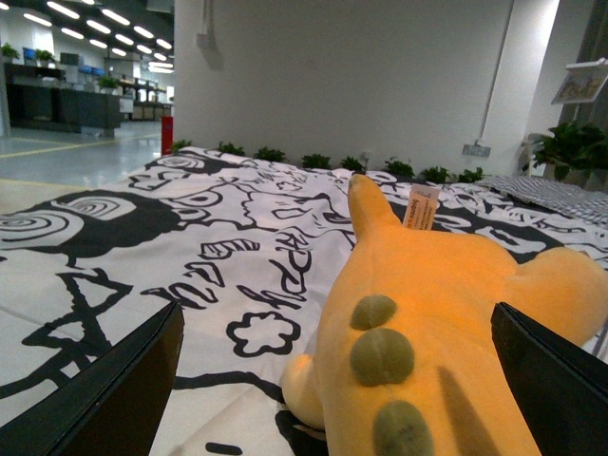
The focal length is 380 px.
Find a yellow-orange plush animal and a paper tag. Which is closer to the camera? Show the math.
Yellow-orange plush animal: at (402, 379), depth ~ 12.1 cm
Paper tag: at (423, 195), depth ~ 27.5 cm
Depths: 12.1 < 27.5
Answer: yellow-orange plush animal
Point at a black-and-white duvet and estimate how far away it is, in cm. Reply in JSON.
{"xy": [239, 237], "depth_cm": 56.6}
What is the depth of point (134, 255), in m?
0.433
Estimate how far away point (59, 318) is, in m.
0.283
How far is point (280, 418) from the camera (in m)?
0.228
